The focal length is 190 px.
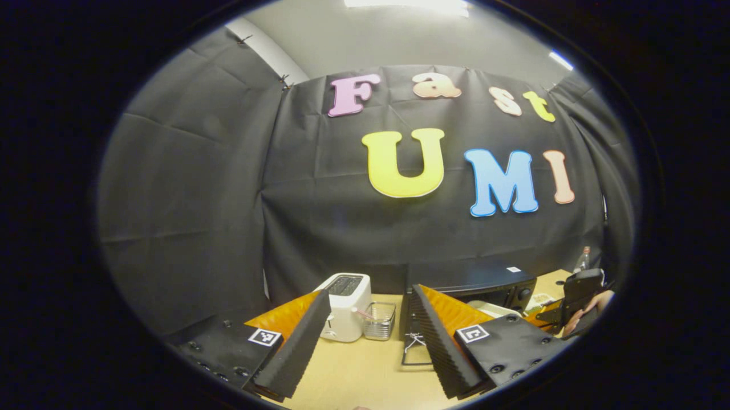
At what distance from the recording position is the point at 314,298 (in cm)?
12.1

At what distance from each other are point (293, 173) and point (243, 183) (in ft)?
0.792

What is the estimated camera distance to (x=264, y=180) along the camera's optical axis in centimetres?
81.2

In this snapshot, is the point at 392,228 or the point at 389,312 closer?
the point at 389,312

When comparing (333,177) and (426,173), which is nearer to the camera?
(426,173)

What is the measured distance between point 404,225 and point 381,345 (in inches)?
19.05

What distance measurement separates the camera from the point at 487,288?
0.303 metres

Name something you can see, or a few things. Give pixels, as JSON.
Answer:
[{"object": "grey ceiling", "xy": [399, 40]}, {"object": "bright light", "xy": [408, 0]}]

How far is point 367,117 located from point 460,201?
0.617 m

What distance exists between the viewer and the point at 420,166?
695 mm

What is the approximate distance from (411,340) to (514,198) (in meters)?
0.713

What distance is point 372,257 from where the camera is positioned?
70.3cm

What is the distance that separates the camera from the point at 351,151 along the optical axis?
77.1 centimetres

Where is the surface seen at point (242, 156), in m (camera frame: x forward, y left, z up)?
(0.679, 0.567, 0.271)

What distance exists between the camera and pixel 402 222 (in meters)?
0.679

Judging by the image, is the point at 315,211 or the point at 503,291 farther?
the point at 315,211

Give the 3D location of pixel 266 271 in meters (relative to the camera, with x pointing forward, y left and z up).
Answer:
(0.773, 0.494, -0.365)

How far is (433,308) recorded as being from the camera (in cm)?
9.6
